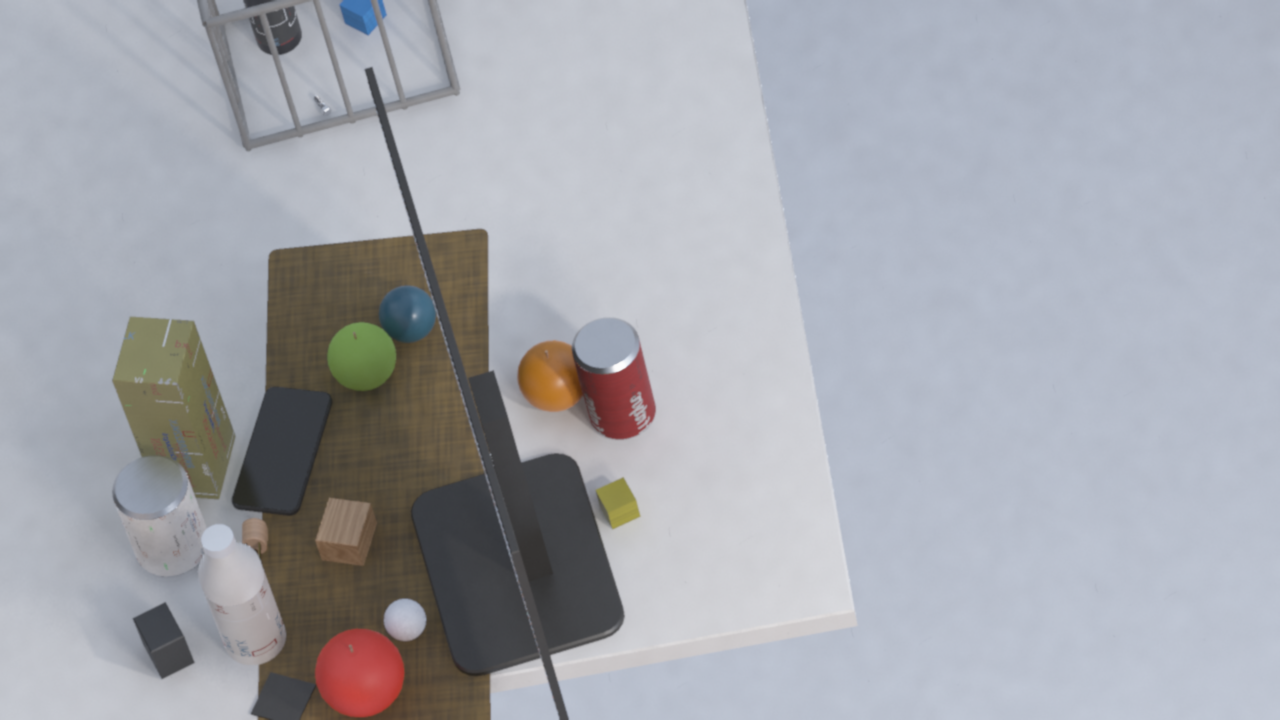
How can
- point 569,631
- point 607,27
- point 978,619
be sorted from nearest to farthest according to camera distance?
point 569,631, point 607,27, point 978,619

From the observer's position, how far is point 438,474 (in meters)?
5.29

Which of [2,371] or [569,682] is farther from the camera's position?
[569,682]

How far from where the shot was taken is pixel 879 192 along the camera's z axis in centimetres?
649.8

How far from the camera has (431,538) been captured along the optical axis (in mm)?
5234

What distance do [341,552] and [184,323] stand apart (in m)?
0.27

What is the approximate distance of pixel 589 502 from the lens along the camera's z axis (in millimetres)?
5234

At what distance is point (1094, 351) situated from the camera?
6322 mm

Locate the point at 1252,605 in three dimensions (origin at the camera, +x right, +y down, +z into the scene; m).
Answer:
(0.688, 0.276, 6.095)

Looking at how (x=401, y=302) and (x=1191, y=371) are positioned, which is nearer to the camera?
(x=401, y=302)

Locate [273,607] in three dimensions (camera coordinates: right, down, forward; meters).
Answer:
(-0.348, 0.235, 5.156)

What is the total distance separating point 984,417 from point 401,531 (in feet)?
3.99

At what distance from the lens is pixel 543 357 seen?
5271 millimetres

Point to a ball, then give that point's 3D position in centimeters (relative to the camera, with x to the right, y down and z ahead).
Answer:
(405, 619), at (-22.3, 24.7, 515.3)

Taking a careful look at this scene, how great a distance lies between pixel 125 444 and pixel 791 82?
58.64 inches

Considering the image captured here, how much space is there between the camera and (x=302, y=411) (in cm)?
534.4

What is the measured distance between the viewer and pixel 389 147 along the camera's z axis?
4.96m

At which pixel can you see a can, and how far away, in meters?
(614, 378), 5.192 meters

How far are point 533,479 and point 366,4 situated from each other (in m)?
0.62
